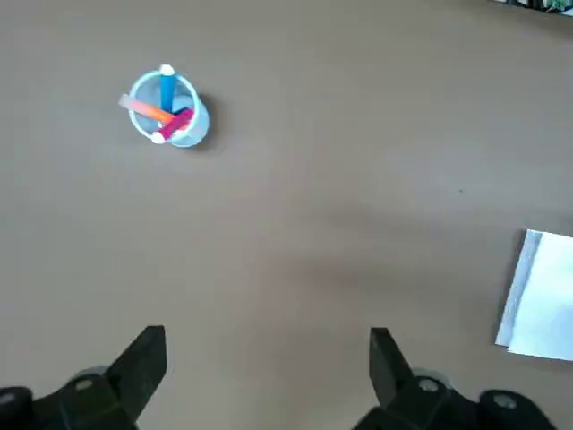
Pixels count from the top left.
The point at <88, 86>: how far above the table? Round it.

It's 0 inches up.

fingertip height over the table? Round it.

The drop is 17 inches.

